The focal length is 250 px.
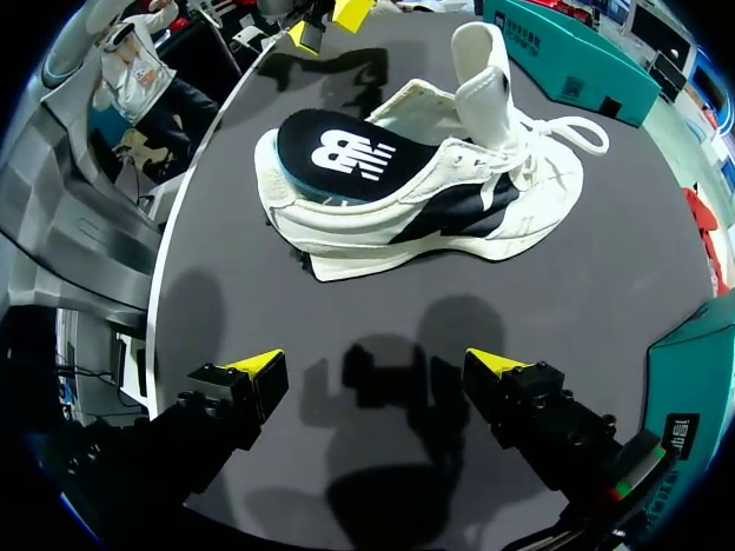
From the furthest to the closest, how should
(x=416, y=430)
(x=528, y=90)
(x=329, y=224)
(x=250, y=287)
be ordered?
(x=528, y=90) > (x=250, y=287) > (x=416, y=430) > (x=329, y=224)

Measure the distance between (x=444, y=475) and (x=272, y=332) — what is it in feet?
0.66

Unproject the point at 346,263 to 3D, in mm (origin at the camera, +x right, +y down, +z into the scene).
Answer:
(-17, -10, 202)

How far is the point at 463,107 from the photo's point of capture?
0.304ft

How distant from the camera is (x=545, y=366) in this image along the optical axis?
68 mm

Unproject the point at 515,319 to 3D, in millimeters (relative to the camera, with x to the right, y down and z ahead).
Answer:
(125, 39, 183)

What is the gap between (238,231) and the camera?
260mm

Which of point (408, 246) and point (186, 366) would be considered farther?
point (186, 366)

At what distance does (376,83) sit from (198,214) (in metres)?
0.34

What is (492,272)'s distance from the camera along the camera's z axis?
19.8 centimetres

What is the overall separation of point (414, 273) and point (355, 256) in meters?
0.05

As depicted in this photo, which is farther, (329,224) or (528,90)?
(528,90)

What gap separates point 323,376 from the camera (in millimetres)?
197

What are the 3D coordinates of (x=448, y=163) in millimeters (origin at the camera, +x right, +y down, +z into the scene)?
(41, -57, 112)

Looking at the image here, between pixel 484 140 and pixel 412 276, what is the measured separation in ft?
0.41

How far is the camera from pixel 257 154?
119 mm

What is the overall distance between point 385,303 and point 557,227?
0.631 ft

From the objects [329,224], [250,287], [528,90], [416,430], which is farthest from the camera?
[528,90]

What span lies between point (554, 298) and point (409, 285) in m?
0.14

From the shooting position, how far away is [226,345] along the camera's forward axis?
0.22 m

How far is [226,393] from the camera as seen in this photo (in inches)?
2.47

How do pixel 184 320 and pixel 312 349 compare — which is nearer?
pixel 312 349

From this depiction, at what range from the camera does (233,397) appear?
6.4 centimetres
